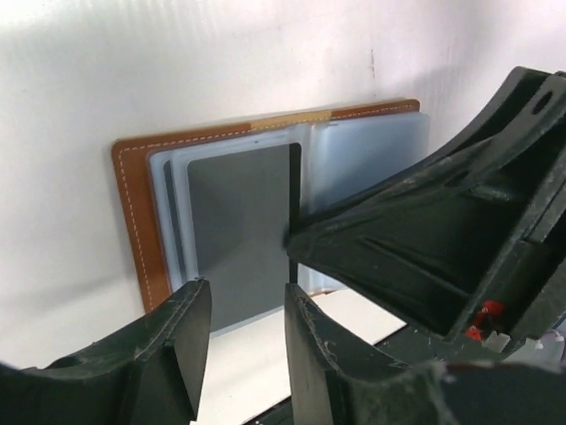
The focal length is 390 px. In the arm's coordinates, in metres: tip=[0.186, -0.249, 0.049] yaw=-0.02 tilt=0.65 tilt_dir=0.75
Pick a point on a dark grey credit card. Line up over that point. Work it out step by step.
Dark grey credit card: pixel (238, 226)
Going straight down, the gripper lands at: (212, 250)
Gap right in the picture ≈ 0.014 m
Gap up in the picture ≈ 0.010 m
Picture right, in the arm's axes = (cos(yaw), sin(yaw)) = (cos(-0.02), sin(-0.02)) = (1.000, -0.020)
Picture up, in the arm's axes = (-sin(yaw), cos(yaw)) = (0.020, 1.000)
Move = gap right · picture right + gap up · picture up = 0.014 · (1.000, -0.020) + 0.010 · (0.020, 1.000) = (0.014, 0.010) m
Goal = tip + move = (0.186, -0.249) + (0.014, 0.010) = (0.200, -0.239) m
Distance to move = √(0.014² + 0.010²) = 0.017 m
Lined up before the move (within 0.02 m)? 0.017 < 0.02, so yes
